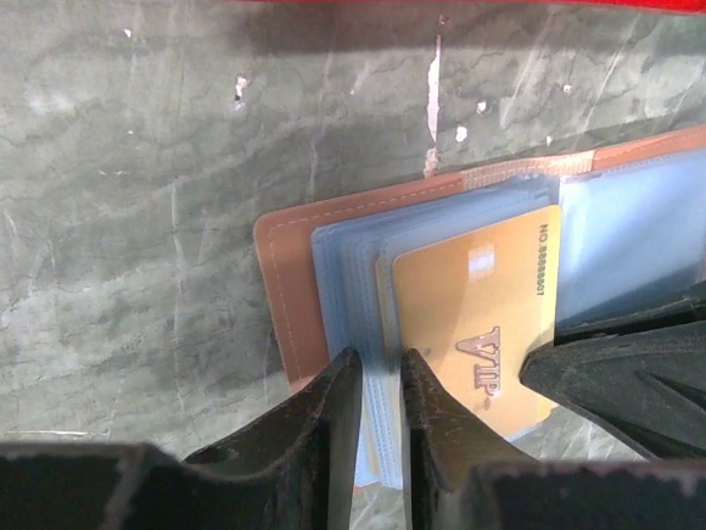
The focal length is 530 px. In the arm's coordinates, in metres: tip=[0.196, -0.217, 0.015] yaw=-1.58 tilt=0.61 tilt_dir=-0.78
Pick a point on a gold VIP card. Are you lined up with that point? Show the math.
Gold VIP card: at (475, 284)
Where the gripper would land if it went straight down: (376, 352)
Offset right in the image ~ 0.029 m
Offset up in the image ~ 0.017 m
Image right, in the arm's axes = (cos(yaw), sin(yaw)) = (cos(-1.58), sin(-1.58)) = (-0.009, -1.000)
Image up, in the arm's axes = (-sin(yaw), cos(yaw)) = (1.000, -0.009)
Move = offset right * image right + offset up * image up = 0.029 * (-0.009, -1.000) + 0.017 * (1.000, -0.009) = (0.017, -0.029) m
Goal = tip + move = (0.196, -0.217) + (0.017, -0.029) = (0.213, -0.246) m
Distance to move = sqrt(0.017**2 + (-0.029)**2) = 0.034 m
Lined up (within 0.02 m)? 0.034 >= 0.02, so no
